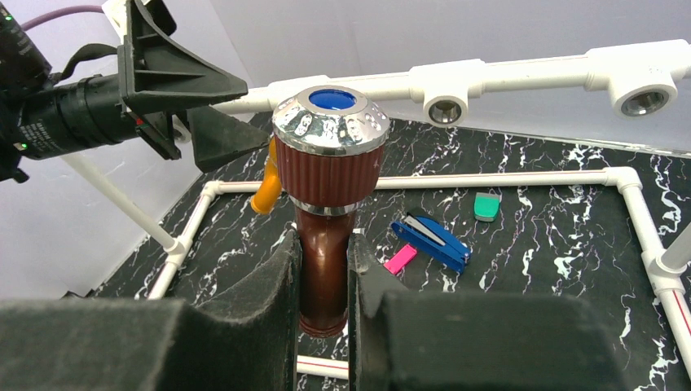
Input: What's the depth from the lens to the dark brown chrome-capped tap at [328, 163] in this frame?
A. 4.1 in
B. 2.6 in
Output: A. 4.1 in
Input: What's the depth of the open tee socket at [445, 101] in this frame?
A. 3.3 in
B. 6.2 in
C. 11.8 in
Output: C. 11.8 in
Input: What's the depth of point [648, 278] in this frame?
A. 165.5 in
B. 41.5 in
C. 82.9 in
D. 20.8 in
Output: D. 20.8 in
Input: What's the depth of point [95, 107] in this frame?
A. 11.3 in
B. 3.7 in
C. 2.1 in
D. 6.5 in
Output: A. 11.3 in
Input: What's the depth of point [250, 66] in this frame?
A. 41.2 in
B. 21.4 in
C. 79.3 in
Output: A. 41.2 in
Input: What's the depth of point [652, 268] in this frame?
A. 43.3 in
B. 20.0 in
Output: B. 20.0 in
